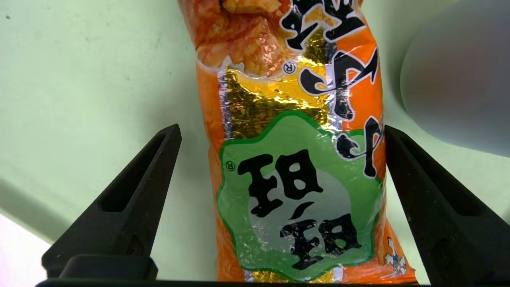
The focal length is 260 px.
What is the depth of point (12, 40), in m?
0.136
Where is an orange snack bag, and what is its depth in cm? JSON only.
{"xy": [289, 76], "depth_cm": 8.7}
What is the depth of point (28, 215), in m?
0.145
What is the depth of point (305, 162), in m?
0.092
